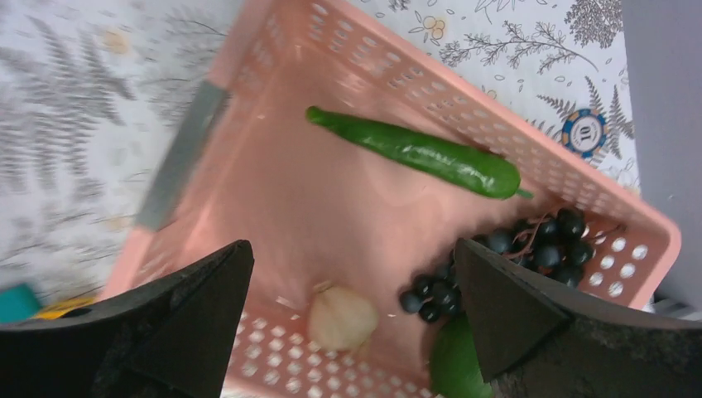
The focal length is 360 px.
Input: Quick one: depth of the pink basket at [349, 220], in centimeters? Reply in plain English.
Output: The distance from the camera to the pink basket at [349, 220] is 27.5 cm.
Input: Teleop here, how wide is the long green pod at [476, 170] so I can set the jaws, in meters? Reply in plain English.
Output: The span of the long green pod at [476, 170] from edge to edge is 0.025 m.
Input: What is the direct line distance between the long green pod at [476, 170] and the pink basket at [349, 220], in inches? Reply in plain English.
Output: The real-world distance between the long green pod at [476, 170] and the pink basket at [349, 220] is approximately 3.9 in.
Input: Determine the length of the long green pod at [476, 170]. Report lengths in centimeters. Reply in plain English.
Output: The span of the long green pod at [476, 170] along its longest direction is 16.0 cm.
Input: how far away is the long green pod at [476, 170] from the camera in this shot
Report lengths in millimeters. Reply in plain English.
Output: The z-distance from the camera to the long green pod at [476, 170] is 255 mm.
